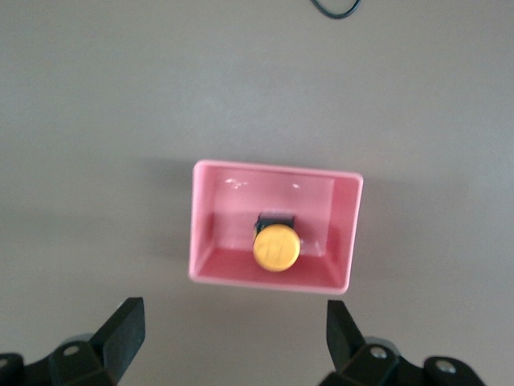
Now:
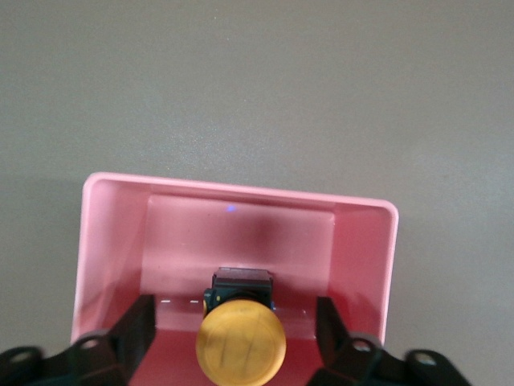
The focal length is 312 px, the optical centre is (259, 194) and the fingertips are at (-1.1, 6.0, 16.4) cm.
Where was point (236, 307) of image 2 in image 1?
[274, 227]
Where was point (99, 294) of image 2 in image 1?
[200, 224]
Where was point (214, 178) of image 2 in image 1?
[257, 158]
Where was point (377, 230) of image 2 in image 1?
[352, 190]
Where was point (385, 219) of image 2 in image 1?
[356, 184]
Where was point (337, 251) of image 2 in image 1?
[334, 202]
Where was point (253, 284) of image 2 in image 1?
[282, 219]
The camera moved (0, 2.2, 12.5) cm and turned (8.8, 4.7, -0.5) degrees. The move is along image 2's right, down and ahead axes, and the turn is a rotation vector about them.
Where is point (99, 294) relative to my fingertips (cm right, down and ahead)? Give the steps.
Match in image 1: (200, 224)
Lens distortion: small
With the camera's turn undone = (200, 224) rotated by (-8.8, -4.7, 0.5) degrees = (170, 274)
Parallax in x = 170 - 99 = 71 px
Pixels from centre = 170 - 259 = -89 px
Depth = (focal length · move right - pixels from centre · move ahead) / parallax = (312 · 0 - (-89) · 12.5) / 71 = (0 - (-1112.5)) / 71 = 1112.5 / 71 = 15.7 cm
Right of the camera = (x - centre x) · depth / focal length = (99 - 259) · 15.7 / 312 = -8.1 cm
Down from the camera = (y - centre y) · depth / focal length = (294 - 194) · 15.7 / 312 = 5.0 cm
Offset = (right, down, depth) - fingertips = (-8.1, 5.0, 15.7) - (-1.1, 6.0, 16.4) = (-7.0, -1.0, -0.7) cm
Between the fingers? no
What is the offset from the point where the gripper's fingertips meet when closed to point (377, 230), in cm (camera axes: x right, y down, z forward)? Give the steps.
Match in image 1: (352, 190)
Lens distortion: small
With the camera's turn undone = (352, 190) rotated by (-8.8, -4.7, 0.5) degrees = (325, 239)
Parallax in x = 325 - 377 = -52 px
Pixels from centre = 325 - 259 = 66 px
Depth = (focal length · move right - pixels from centre · move ahead) / parallax = (312 · 0 - 66 · 12.5) / (-52) = (0 - 825) / (-52) = -825 / (-52) = 15.9 cm
Right of the camera = (x - centre x) · depth / focal length = (377 - 259) · 15.9 / 312 = 6.0 cm
Down from the camera = (y - centre y) · depth / focal length = (230 - 194) · 15.9 / 312 = 1.8 cm
Offset = (right, down, depth) - fingertips = (6.0, 1.8, 15.9) - (-1.1, 6.0, 16.4) = (7.1, -4.2, -0.5) cm
Between the fingers? no
